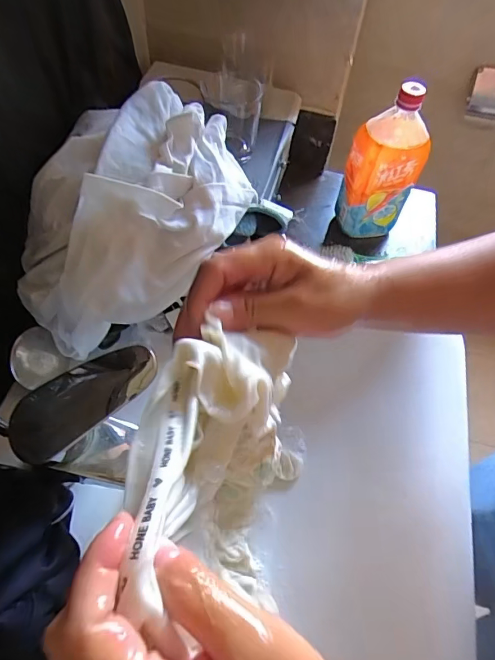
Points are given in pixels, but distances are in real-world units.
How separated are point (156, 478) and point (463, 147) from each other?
1307 millimetres

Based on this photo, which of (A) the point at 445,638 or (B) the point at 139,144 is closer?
(B) the point at 139,144

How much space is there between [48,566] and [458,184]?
1.374 meters

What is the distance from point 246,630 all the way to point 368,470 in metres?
0.406

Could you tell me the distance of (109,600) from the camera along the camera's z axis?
0.149 m

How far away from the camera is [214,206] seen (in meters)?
0.396

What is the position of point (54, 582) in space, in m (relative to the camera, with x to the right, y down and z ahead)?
(-0.126, 0.165, 0.290)

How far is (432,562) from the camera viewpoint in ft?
1.591

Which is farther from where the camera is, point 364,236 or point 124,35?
point 364,236

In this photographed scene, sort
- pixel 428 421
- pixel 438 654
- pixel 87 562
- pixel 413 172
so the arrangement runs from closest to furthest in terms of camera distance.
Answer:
pixel 87 562 → pixel 438 654 → pixel 428 421 → pixel 413 172

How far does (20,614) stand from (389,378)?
414mm

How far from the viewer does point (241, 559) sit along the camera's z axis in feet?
1.456

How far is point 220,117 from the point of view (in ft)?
1.405

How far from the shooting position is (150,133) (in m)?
0.391

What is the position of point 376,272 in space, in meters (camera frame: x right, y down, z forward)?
(0.083, -0.037, 0.286)

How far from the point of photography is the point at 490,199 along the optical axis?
1.339 metres

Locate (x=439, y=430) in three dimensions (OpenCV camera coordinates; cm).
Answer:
(22.4, 11.7, 52.0)

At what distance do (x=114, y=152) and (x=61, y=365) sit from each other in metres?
0.207

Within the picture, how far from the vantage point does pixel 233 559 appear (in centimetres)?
44.1

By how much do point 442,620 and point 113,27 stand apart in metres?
0.764

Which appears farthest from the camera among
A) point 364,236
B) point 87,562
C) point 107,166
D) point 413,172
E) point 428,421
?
point 364,236

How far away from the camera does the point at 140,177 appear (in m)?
0.372

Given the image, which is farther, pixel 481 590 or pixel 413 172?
pixel 413 172
